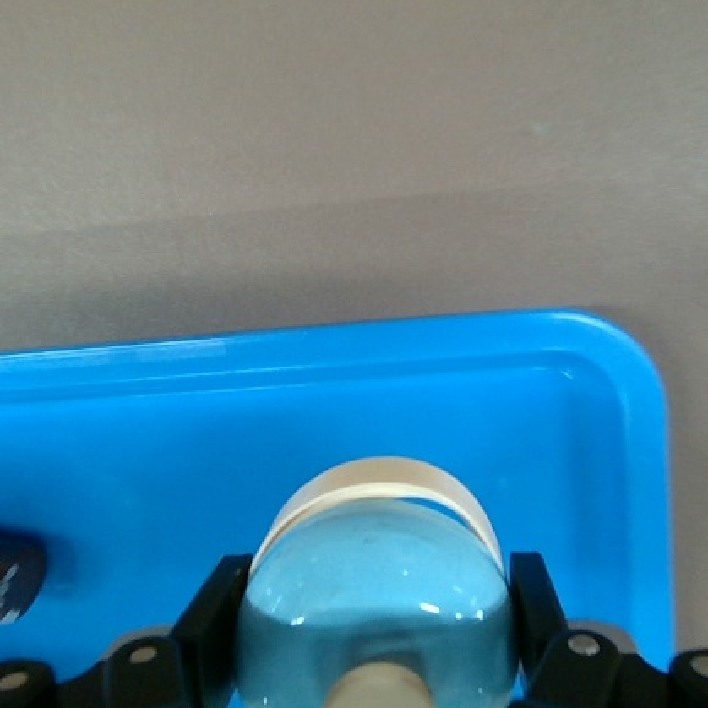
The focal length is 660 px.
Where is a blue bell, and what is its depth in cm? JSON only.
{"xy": [377, 609], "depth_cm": 11.8}
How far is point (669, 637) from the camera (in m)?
0.226
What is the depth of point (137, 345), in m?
0.221
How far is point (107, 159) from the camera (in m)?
0.247
